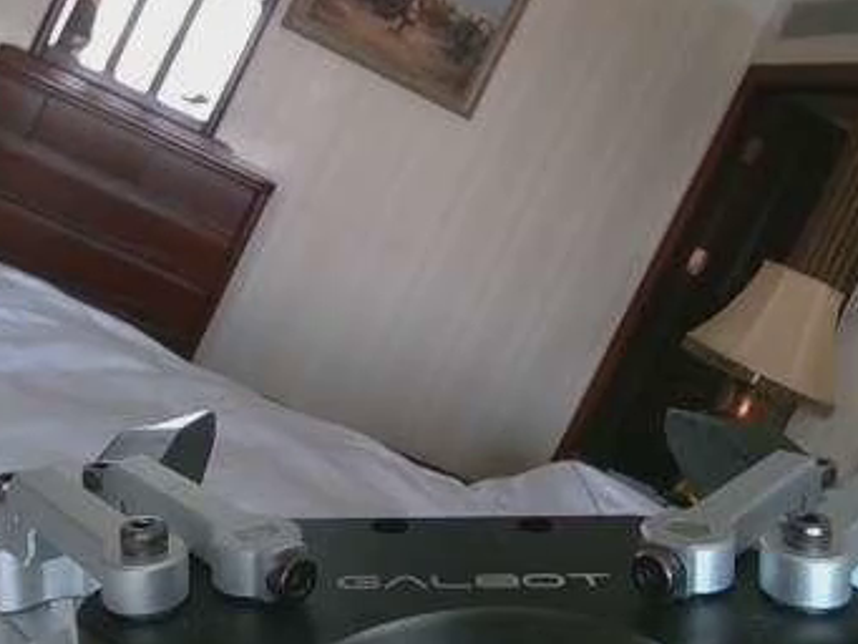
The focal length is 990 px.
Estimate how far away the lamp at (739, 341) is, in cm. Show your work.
True span ≈ 36.6 cm
Opposite edges: (685, 337), (833, 349)
Span in pixels = √((833 - 685)² + (349 - 337)²) = 148 px
Depth = focal length · true span / span in pixels = 990 · 36.6 / 148 = 244.8 cm
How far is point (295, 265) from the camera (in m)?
3.574
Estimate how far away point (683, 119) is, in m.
3.787
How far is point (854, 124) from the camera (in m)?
3.044
